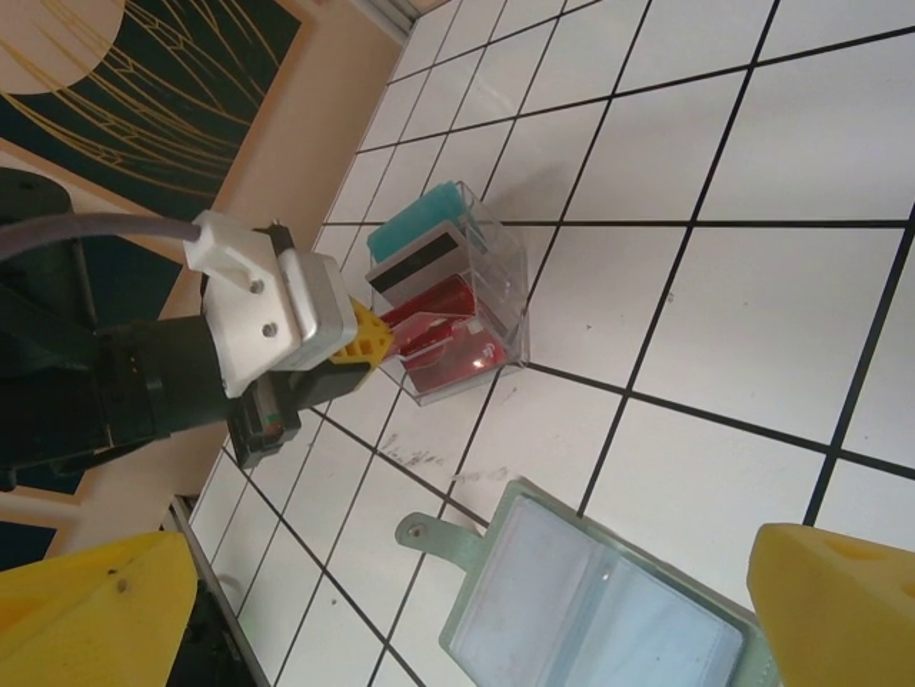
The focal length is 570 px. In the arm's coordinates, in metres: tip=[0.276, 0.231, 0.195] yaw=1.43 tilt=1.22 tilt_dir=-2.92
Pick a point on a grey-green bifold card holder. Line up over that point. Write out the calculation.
Grey-green bifold card holder: at (564, 604)
Spot straight below the gripper: (826, 649)
Offset right in the image ~ -0.104 m
Offset up in the image ~ 0.029 m
Image right, in the arm's axes = (cos(yaw), sin(yaw)) = (cos(1.43), sin(1.43)) = (0.140, 0.990)
Image up, in the arm's axes = (-sin(yaw), cos(yaw)) = (-0.990, 0.140)
Move = offset right * image right + offset up * image up = -0.104 * (0.140, 0.990) + 0.029 * (-0.990, 0.140) = (-0.043, -0.099) m
Target = tip + move = (0.276, 0.231) + (-0.043, -0.099) = (0.233, 0.132) m
Distance to move = sqrt((-0.043)**2 + (-0.099)**2) = 0.108 m
Already lined up (within 0.02 m)? 0.108 >= 0.02, so no
